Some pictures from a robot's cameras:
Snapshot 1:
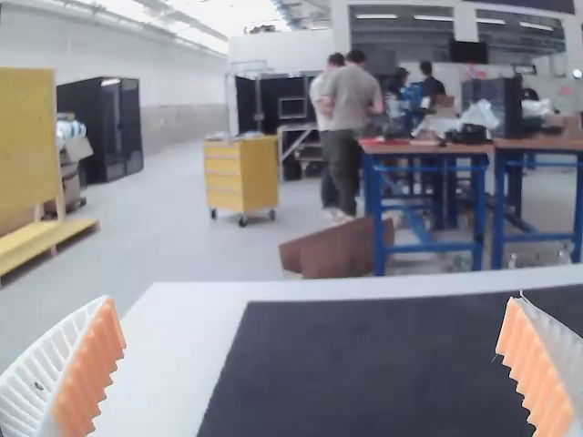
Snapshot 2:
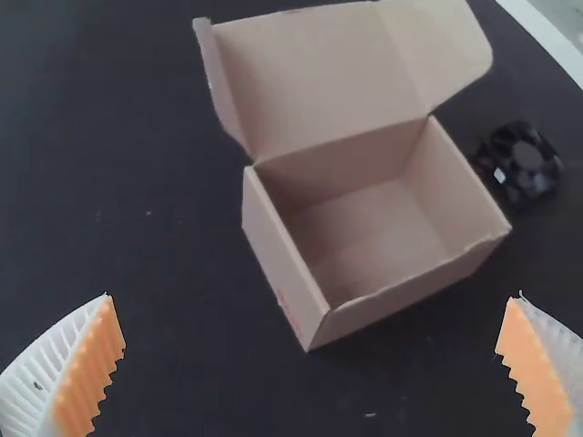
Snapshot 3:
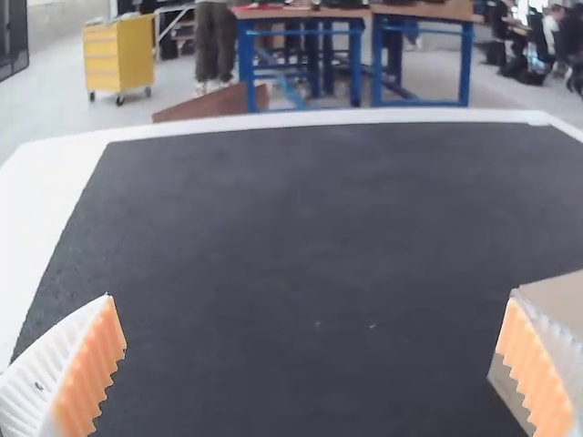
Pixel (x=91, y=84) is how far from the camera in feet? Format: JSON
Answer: {"estimate_ft": 14.9}
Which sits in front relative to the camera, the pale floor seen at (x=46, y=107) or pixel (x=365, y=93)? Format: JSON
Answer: {"estimate": "pixel (x=365, y=93)"}
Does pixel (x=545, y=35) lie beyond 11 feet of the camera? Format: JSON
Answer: {"estimate": true}
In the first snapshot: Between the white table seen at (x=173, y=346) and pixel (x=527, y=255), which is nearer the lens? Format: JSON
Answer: {"estimate": "white table seen at (x=173, y=346)"}
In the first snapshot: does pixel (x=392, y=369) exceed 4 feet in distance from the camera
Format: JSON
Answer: {"estimate": false}
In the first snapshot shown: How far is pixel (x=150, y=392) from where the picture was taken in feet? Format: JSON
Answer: {"estimate_ft": 2.2}
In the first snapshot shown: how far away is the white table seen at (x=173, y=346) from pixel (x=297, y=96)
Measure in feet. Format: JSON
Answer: {"estimate_ft": 23.1}
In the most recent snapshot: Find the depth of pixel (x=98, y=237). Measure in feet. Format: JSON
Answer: {"estimate_ft": 1.9}
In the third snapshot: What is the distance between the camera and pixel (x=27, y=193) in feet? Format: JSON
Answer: {"estimate_ft": 2.3}
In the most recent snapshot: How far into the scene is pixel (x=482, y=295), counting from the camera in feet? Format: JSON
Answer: {"estimate_ft": 1.5}
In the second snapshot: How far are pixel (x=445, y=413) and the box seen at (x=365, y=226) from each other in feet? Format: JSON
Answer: {"estimate_ft": 0.6}
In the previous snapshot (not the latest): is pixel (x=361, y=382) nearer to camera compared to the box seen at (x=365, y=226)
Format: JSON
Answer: {"estimate": true}
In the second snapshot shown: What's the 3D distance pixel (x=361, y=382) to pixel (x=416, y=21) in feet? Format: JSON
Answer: {"estimate_ft": 1.0}
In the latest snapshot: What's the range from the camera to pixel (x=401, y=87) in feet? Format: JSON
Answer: {"estimate_ft": 12.3}
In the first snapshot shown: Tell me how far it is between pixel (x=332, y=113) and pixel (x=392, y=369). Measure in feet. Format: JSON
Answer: {"estimate_ft": 12.6}
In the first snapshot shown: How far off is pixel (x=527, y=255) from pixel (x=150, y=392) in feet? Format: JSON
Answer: {"estimate_ft": 10.4}
